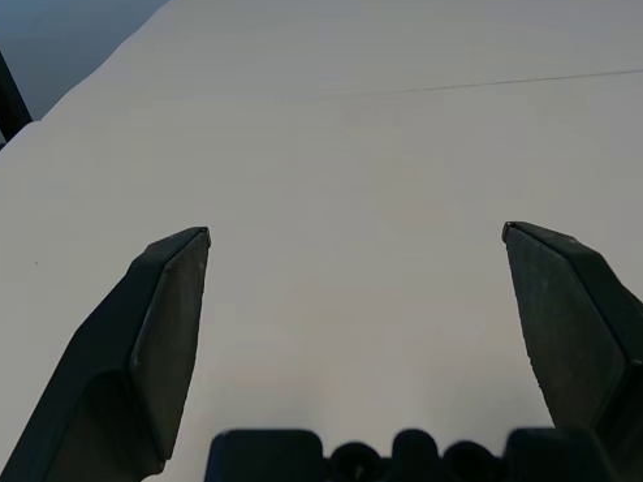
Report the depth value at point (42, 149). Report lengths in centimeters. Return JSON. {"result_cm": 39.2}
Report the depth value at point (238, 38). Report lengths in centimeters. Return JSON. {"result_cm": 55.4}
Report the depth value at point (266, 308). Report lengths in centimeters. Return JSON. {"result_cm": 23.4}
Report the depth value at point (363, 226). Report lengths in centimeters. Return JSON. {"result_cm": 27.9}
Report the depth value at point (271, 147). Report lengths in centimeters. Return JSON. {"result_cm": 35.9}
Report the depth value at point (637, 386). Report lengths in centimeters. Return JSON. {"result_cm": 7.6}
